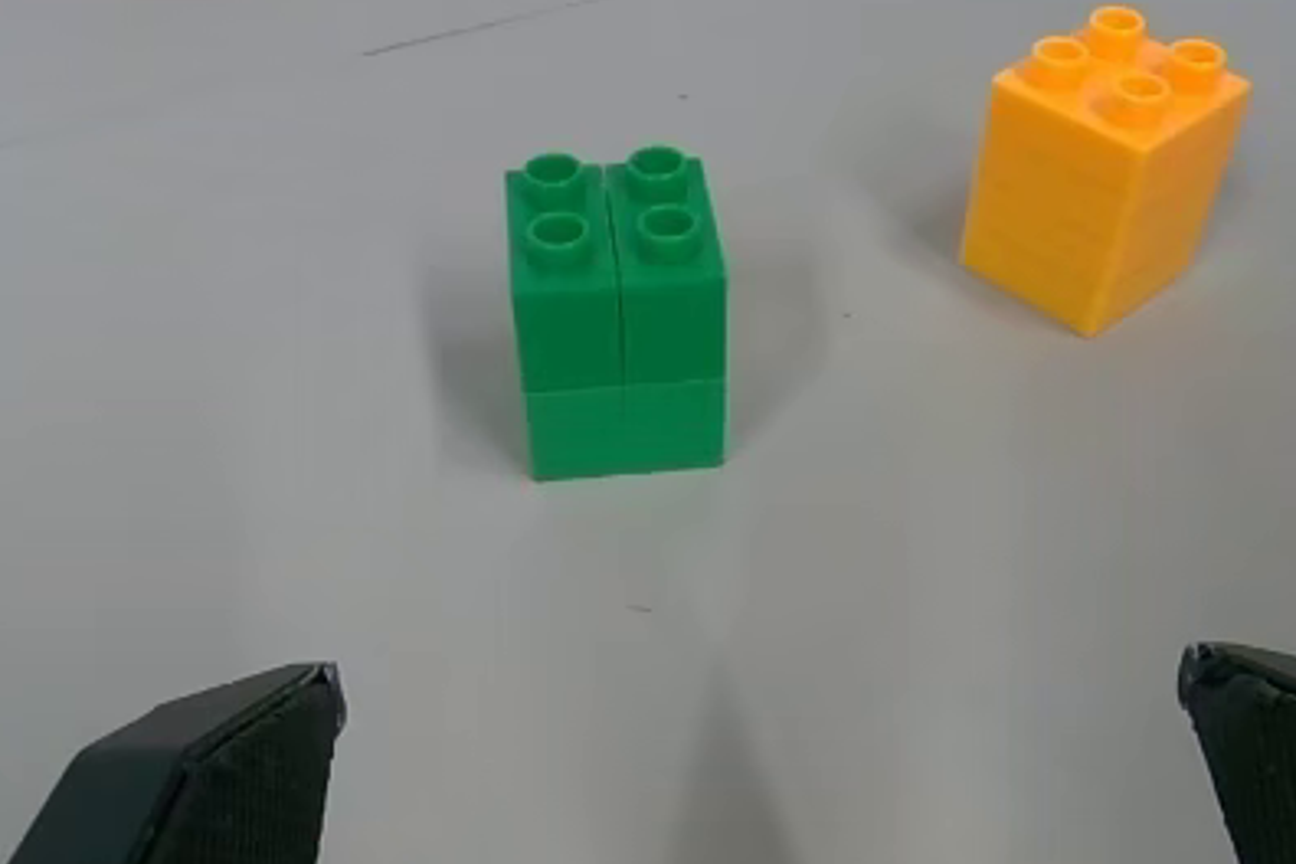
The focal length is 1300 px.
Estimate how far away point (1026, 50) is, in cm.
28.8
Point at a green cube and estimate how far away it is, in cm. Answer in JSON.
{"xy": [567, 319], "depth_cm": 18.1}
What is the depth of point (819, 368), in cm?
22.5
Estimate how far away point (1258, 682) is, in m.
0.090
